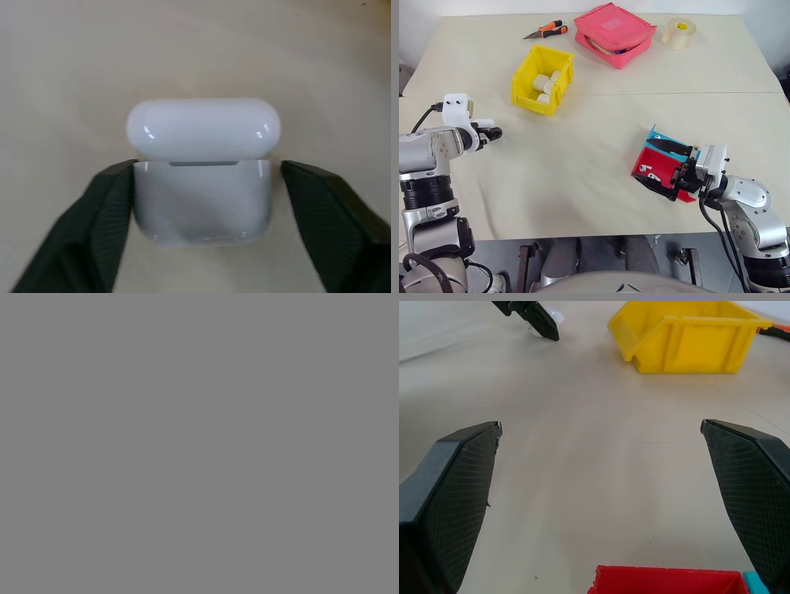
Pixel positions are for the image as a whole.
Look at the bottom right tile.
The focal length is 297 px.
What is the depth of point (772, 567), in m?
0.067
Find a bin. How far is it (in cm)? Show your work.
Position in the image: (689, 340)
Opposite edges: (611, 333), (756, 333)
Apparent size = 756 - 611 = 145 px
Actual size ≈ 18.9 cm
Distance from the camera = focal length · actual size / apparent size = 297 · 18.9 / 145 = 38.7 cm
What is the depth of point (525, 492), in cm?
21.7
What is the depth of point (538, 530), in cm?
19.2
